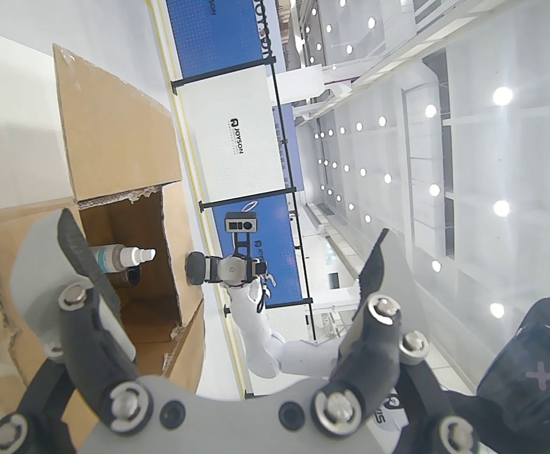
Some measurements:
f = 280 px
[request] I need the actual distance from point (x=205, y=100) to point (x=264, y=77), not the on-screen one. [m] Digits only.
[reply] 0.67
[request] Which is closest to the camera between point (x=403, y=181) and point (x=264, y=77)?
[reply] point (x=264, y=77)
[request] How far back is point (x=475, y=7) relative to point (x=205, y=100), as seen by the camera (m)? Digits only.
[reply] 0.61
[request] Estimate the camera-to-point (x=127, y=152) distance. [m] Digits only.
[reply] 0.27
